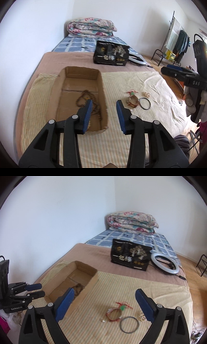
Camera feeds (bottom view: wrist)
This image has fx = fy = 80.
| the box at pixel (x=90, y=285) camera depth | 0.339 metres |
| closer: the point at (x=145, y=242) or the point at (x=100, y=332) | The point at (x=100, y=332) |
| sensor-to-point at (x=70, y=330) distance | 0.207 metres |
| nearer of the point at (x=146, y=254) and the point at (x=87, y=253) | The point at (x=146, y=254) |
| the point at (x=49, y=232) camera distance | 0.424 metres |
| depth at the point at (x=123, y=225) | 1.020 metres |
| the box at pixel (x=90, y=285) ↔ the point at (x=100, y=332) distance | 0.200 metres |
